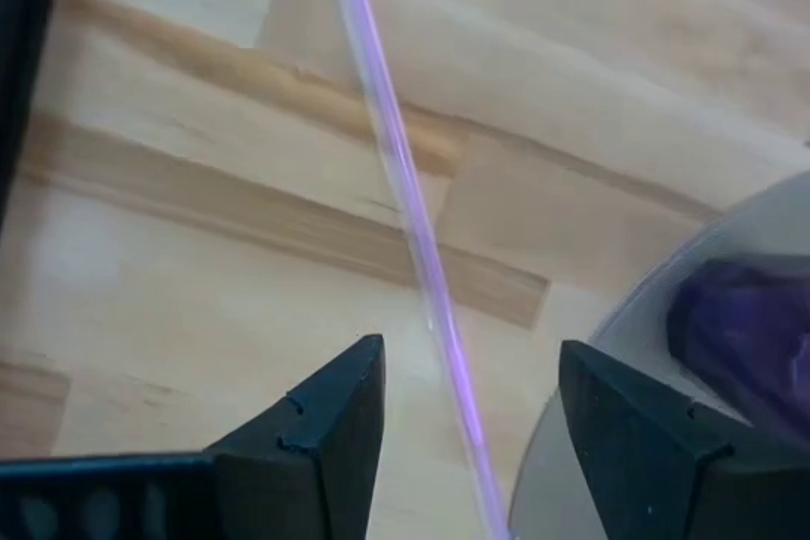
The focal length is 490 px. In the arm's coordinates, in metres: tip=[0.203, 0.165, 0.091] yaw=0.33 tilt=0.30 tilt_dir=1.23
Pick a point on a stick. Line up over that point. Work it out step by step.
Stick: at (420, 240)
Where the gripper would land: (422, 298)
Error right in the image ~ -0.001 m
Error up in the image ~ 0.022 m
Image right, in the arm's axes = (cos(yaw), sin(yaw)) = (cos(0.33), sin(0.33)) = (0.946, 0.324)
Image up, in the arm's axes = (-sin(yaw), cos(yaw)) = (-0.324, 0.946)
Move = error right * image right + error up * image up = -0.001 * (0.946, 0.324) + 0.022 * (-0.324, 0.946) = (-0.008, 0.020) m
Goal = tip + move = (0.203, 0.165) + (-0.008, 0.020) = (0.195, 0.185) m
Distance to move = sqrt((-0.008)**2 + 0.020**2) = 0.022 m
Lined up before moving (within 0.02 m)? 0.022 >= 0.02, so no
